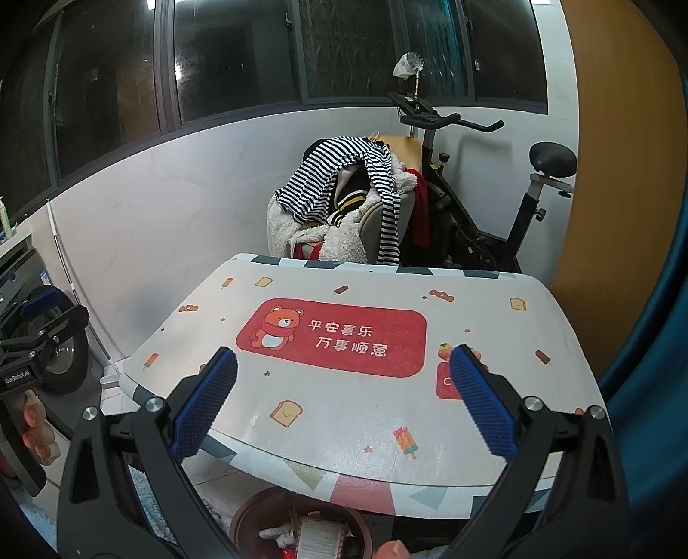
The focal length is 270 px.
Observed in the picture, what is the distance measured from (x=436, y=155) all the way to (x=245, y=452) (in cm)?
157.2

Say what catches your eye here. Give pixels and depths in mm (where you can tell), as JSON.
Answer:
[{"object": "round brown bin", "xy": [300, 526]}, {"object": "printed paper packet", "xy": [320, 537]}, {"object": "red bear panel", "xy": [331, 338], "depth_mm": 507}]

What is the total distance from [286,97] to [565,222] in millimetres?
1553

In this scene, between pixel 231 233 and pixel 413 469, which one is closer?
pixel 413 469

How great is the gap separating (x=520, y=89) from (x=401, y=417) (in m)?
1.450

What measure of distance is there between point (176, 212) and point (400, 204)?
0.984 metres

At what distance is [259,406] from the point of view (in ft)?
1.250

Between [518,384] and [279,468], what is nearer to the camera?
[279,468]

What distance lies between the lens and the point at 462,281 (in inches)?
24.49

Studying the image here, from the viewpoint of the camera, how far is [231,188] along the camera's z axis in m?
1.119

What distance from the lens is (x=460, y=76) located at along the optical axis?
1.201 meters

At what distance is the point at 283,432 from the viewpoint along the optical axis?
33.8 cm

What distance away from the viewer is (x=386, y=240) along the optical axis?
2.977 feet

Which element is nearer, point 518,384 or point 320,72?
point 518,384

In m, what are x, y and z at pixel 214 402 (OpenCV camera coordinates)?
(-0.051, 0.049, 0.086)

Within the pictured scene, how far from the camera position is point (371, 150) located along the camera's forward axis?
37.18 inches

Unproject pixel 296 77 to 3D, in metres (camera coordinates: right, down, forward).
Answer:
(-0.268, -1.110, 1.163)

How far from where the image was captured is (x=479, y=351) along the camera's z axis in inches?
16.89
